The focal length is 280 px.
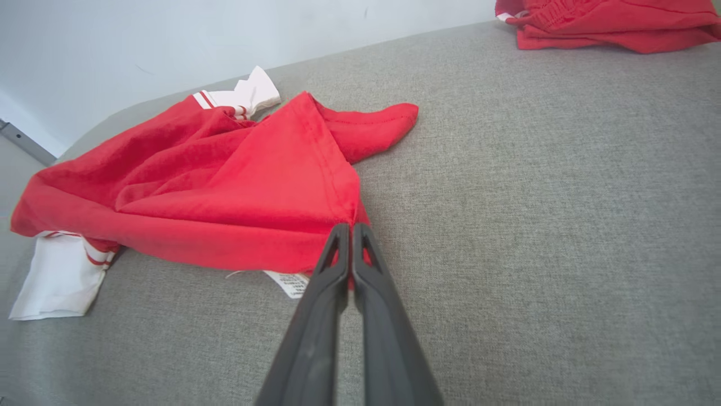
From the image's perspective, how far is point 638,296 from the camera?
12.0 cm

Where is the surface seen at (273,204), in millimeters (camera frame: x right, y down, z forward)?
(-54, 2, 174)

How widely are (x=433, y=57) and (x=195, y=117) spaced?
25.8cm

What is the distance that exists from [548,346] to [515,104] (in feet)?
0.567

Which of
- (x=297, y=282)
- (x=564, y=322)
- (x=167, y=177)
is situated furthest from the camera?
(x=167, y=177)

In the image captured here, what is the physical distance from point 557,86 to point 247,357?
0.293 meters

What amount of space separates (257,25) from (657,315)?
0.657m

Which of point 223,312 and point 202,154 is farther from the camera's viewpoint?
point 202,154

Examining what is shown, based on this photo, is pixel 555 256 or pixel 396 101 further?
pixel 396 101

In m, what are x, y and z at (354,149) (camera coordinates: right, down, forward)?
(-0.004, -0.040, 0.213)

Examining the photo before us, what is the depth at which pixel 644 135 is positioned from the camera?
169 millimetres

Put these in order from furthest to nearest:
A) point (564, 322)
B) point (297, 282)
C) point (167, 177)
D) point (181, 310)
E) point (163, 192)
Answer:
point (167, 177), point (163, 192), point (181, 310), point (297, 282), point (564, 322)

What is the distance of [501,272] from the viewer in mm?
144

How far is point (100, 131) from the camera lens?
0.469 metres

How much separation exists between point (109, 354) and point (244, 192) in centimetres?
15.2

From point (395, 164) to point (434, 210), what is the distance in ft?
0.162

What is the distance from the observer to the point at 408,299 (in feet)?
0.492

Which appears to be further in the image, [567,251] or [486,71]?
[486,71]

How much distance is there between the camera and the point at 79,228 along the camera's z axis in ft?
0.701

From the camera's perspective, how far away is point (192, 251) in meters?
0.181

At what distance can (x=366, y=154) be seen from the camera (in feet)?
0.701

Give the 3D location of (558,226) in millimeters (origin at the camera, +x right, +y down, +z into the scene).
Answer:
(109, 14, 149)

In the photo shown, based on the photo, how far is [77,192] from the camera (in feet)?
0.833
